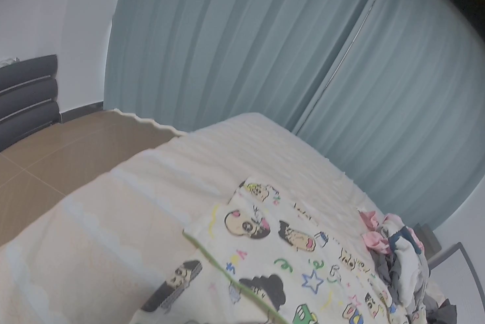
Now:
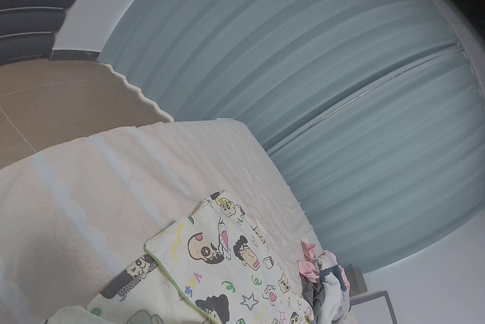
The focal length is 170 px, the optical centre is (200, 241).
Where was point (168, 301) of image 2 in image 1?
[218, 305]
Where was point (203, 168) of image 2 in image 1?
[229, 165]
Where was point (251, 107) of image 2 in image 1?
[259, 95]
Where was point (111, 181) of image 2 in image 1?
[138, 201]
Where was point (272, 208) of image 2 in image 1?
[316, 184]
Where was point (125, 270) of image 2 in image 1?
[165, 282]
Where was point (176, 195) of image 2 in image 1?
[207, 197]
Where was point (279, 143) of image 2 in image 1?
[300, 119]
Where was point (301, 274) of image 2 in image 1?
[368, 248]
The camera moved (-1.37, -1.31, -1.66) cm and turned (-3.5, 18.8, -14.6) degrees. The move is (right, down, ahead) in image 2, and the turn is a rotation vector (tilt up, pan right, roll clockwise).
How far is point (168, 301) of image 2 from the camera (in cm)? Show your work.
In image 1: (218, 305)
Lens distortion: small
With the camera's turn undone = (218, 305) rotated by (3.5, -18.8, 14.6) degrees = (146, 291)
Disparity in x = 146 − 168 = -22 px
Pixels from centre = 146 − 200 = -54 px
Depth = (focal length × move right − pixels from centre × move ahead) / disparity = (170 × (-1.37) − (-54) × (-1.66)) / (-22) = (-232.9 − 89.64) / (-22) = -322.54 / (-22) = 14.7 cm
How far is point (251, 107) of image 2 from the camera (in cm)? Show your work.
In image 1: (259, 95)
Lens distortion: too large to triangulate
Depth ≈ 95.3 cm
